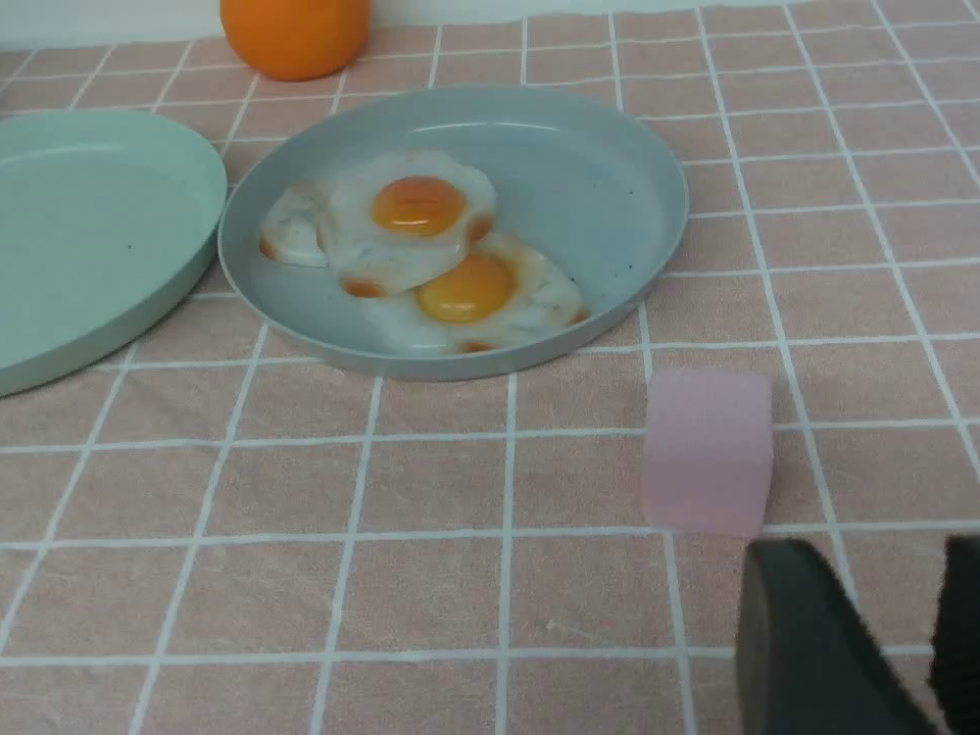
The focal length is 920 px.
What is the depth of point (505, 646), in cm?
25.1
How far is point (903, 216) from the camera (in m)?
0.369
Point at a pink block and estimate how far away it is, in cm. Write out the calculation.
Pixel: (708, 449)
Opposite edges: (702, 532), (715, 369)
Size in the image = √((715 - 702)² + (532 - 369)²) = 164 px
Physical size ≈ 4.8 cm
Distance from the camera = focal length · physical size / size in the image = 920 · 4.8 / 164 = 26.9 cm
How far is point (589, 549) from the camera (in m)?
0.271
